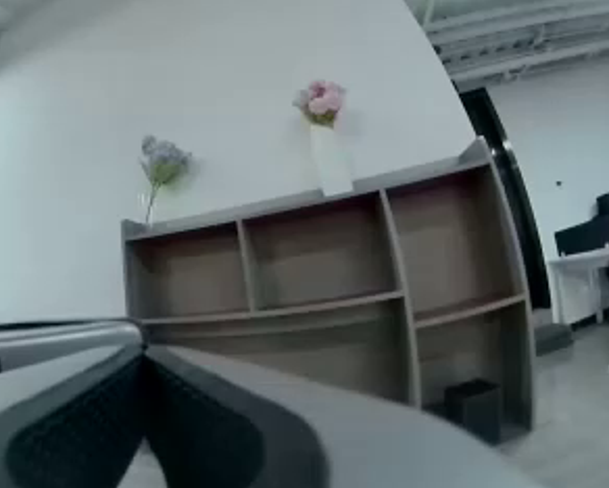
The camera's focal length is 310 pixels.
viewer distance to point (128,311): 68 centimetres
viewer distance to point (84,1): 100 centimetres
point (90,42) camera distance: 96 centimetres
